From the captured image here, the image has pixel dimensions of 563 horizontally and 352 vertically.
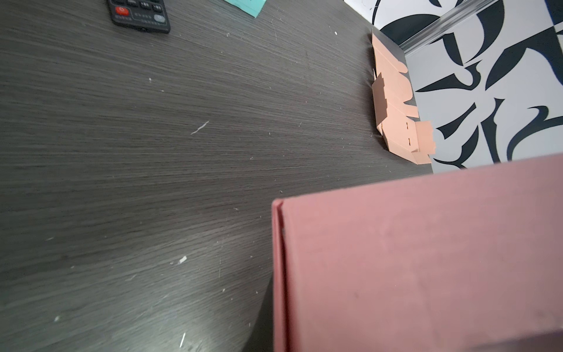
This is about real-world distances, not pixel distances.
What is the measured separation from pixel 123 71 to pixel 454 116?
0.801m

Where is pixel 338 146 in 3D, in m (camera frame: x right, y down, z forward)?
(0.085, -0.034, 0.336)

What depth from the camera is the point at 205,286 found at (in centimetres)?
17.6

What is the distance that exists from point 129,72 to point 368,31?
0.549 meters

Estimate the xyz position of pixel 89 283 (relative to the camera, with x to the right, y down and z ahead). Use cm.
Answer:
(-13.6, 7.4, 13.4)

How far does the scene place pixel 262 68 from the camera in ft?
0.877

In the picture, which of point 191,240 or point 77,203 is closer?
point 77,203

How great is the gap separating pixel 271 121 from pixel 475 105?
0.663 meters

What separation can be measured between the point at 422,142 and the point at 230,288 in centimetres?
58.9

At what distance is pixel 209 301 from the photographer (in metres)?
0.175

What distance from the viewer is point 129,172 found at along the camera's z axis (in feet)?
0.521

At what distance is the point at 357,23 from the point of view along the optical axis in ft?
1.581

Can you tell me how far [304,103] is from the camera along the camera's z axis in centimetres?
30.4

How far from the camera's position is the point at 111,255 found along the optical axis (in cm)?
14.3

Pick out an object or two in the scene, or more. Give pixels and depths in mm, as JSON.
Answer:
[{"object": "pink wall", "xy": [427, 259], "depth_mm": 51}]

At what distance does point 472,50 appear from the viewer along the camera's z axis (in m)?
0.580

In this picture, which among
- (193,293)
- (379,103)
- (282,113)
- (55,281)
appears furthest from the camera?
(379,103)

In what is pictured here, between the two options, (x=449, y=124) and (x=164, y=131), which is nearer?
(x=164, y=131)
